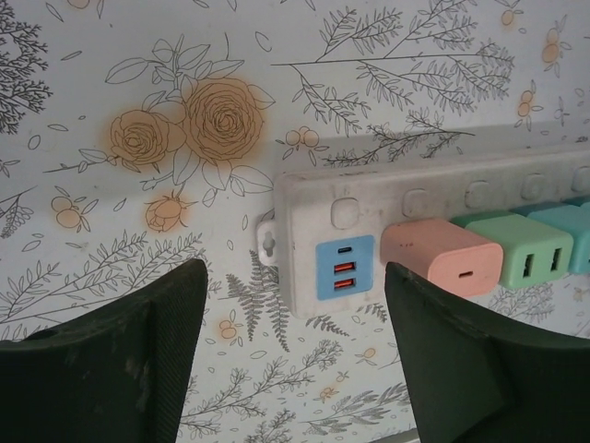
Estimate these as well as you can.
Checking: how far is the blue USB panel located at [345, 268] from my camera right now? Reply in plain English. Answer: Roughly 19.8 centimetres.
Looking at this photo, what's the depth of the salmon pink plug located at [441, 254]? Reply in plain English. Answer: 16.0 centimetres, roughly.
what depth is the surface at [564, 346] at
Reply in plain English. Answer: The camera is 6.1 centimetres from the surface at [564, 346].
